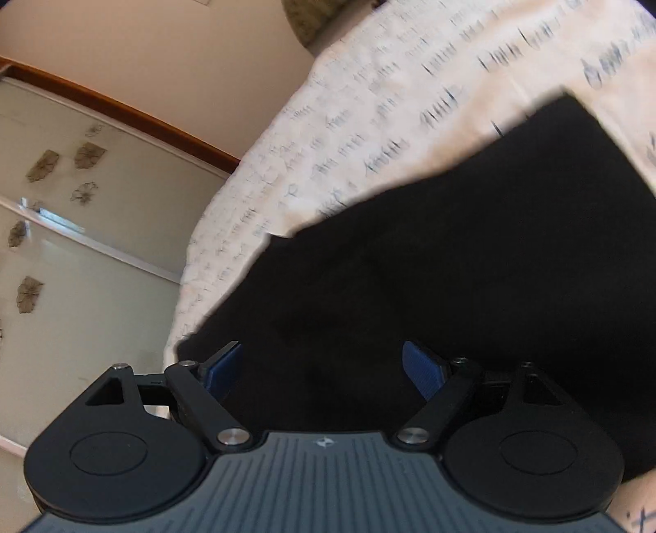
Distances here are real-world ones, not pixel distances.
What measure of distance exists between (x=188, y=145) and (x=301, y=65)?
28.55 inches

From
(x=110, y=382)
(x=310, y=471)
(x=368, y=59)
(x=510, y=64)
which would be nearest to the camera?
(x=310, y=471)

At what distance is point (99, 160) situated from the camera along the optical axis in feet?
3.39

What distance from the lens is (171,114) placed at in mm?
1275

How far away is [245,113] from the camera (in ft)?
4.31

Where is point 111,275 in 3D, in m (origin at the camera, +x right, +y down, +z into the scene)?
(-0.773, -0.010, 0.900)

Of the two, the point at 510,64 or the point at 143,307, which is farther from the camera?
the point at 143,307

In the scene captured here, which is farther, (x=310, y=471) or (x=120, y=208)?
(x=120, y=208)

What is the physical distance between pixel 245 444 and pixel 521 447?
2.37 inches

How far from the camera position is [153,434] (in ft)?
0.17

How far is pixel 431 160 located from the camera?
191 mm

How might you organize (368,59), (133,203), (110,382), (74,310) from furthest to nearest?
(133,203)
(74,310)
(368,59)
(110,382)

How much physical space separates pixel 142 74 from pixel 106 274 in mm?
1013

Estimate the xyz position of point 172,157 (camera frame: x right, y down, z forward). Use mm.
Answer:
(-799, -620, 1347)

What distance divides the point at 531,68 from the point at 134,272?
3.921ft

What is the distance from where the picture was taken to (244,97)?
4.065ft

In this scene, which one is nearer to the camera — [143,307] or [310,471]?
[310,471]

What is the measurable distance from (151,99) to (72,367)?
129.9 centimetres

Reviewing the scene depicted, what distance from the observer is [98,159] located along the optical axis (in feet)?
3.39

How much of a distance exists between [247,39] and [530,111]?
1343 mm

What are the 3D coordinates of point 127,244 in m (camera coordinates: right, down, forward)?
(-0.773, -0.127, 0.996)

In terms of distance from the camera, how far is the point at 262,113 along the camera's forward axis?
1.32 meters

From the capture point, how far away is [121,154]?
113.6 centimetres
